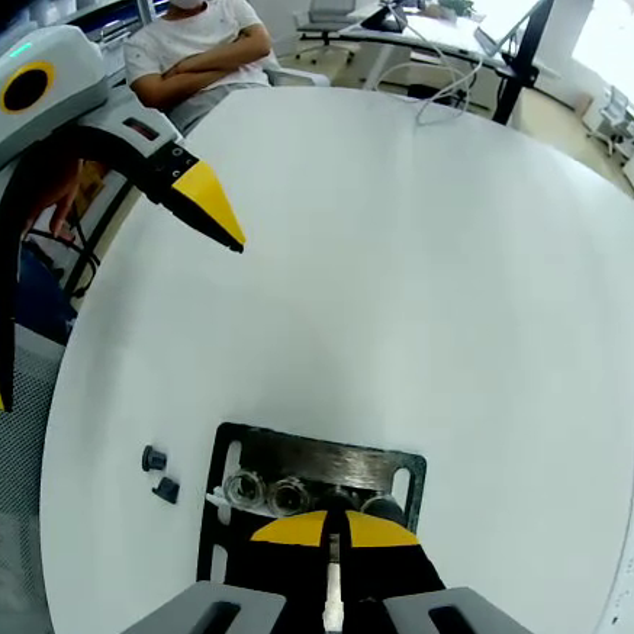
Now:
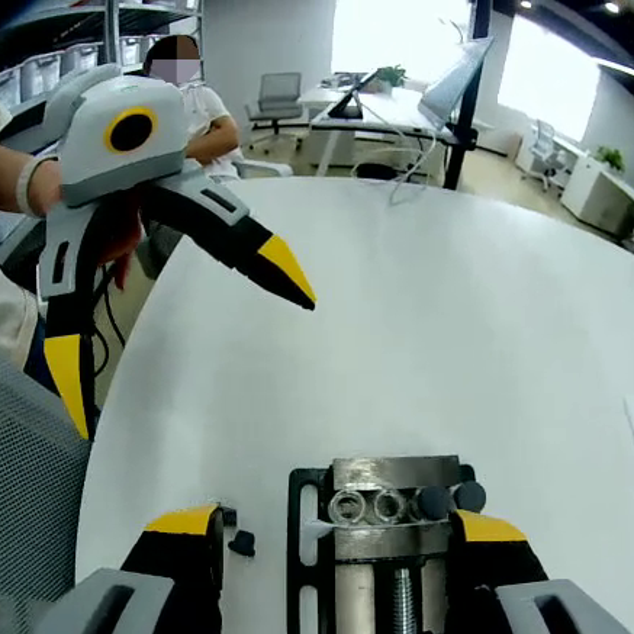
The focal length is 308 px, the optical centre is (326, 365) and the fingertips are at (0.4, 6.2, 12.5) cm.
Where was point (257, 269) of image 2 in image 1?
[179, 204]
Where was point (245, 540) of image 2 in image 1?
[168, 489]
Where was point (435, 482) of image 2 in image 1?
[363, 479]
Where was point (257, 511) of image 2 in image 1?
[187, 458]
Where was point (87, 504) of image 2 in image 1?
[51, 434]
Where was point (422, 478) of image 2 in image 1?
[347, 472]
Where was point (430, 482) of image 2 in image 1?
[355, 478]
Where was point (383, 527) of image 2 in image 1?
[277, 517]
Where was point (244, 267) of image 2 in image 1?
[169, 202]
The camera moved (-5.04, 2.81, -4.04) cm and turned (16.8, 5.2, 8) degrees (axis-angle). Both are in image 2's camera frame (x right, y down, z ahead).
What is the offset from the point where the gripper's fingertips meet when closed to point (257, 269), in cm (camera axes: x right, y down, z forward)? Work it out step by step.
In image 1: (179, 204)
Lens distortion: too large to triangulate
Depth by eye ≈ 16.6 cm
Right of the camera ≈ -3.9 cm
Down from the camera ≈ -5.5 cm
From the fingertips = (right, down, depth) - fingertips = (-3.9, -5.5, 16.6) - (0.4, 6.2, 12.5) = (-4.3, -11.7, 4.1) cm
Between the fingers? no
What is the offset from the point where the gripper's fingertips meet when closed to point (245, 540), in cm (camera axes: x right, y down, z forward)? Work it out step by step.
In image 1: (168, 489)
Lens distortion: too large to triangulate
Depth by eye ≈ 17.0 cm
Right of the camera ≈ -5.2 cm
Down from the camera ≈ 11.2 cm
From the fingertips = (right, down, depth) - fingertips = (-5.2, 11.2, 17.0) - (0.4, 6.2, 12.5) = (-5.6, 5.0, 4.5) cm
Between the fingers? no
